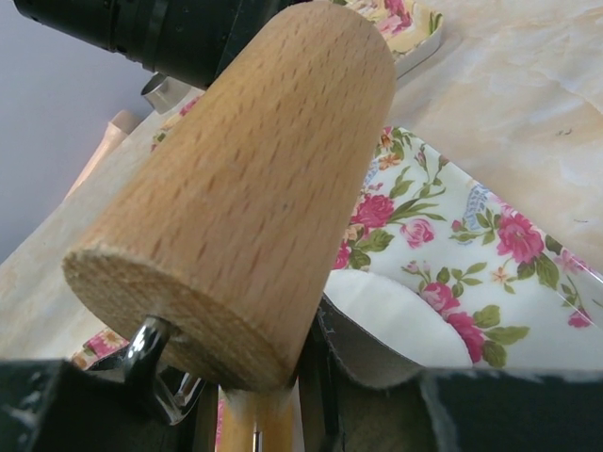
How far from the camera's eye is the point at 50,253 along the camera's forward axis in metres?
0.494

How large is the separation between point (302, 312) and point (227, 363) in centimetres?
1.9

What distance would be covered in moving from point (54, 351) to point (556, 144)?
403 millimetres

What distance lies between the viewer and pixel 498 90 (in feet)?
0.843

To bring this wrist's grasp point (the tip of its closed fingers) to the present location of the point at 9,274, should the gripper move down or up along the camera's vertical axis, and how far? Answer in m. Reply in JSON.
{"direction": "down", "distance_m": 0.046}

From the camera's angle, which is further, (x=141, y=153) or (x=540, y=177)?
(x=141, y=153)

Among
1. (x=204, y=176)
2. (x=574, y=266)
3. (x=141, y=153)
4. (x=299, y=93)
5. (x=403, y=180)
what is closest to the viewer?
(x=204, y=176)

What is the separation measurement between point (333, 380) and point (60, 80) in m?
0.681

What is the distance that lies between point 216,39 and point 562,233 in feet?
0.619

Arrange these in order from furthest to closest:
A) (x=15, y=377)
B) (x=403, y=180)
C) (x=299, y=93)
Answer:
1. (x=403, y=180)
2. (x=299, y=93)
3. (x=15, y=377)

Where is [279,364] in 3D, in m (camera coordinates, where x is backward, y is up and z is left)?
(-0.079, -0.027, 0.004)

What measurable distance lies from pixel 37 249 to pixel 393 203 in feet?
1.664

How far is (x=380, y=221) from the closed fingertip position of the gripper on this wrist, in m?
0.110

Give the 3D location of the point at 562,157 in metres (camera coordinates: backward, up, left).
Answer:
(-0.206, 0.033, -0.127)

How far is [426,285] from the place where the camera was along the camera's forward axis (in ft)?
0.649

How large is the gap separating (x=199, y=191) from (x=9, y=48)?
654 millimetres

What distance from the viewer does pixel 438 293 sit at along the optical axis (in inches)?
7.58

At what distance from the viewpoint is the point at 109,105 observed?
25.12 inches

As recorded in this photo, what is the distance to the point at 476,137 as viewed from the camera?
0.243 metres

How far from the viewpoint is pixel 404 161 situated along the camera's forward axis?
0.259 m

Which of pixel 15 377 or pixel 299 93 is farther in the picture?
pixel 299 93

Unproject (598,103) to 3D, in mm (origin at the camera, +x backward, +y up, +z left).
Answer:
(-215, 62, -150)

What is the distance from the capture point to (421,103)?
0.288 metres

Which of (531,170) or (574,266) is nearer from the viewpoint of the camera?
(574,266)

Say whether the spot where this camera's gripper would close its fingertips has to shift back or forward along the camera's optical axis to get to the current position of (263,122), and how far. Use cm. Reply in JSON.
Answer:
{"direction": "back", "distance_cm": 5.7}

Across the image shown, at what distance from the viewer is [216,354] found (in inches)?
3.19

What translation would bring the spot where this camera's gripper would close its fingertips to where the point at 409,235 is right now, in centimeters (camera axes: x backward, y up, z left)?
(-7.3, 1.6, -7.1)
